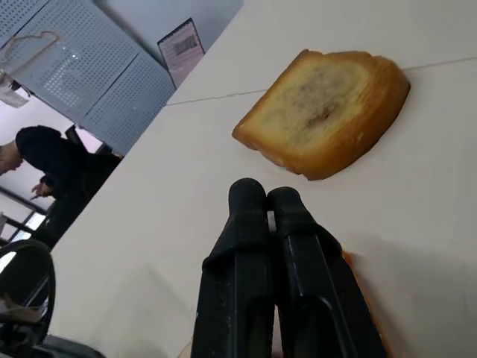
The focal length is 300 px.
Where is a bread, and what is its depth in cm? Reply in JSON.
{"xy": [332, 104], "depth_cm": 20.9}
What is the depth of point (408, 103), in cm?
18.7
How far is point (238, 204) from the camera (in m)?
0.084
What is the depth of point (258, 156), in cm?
27.0
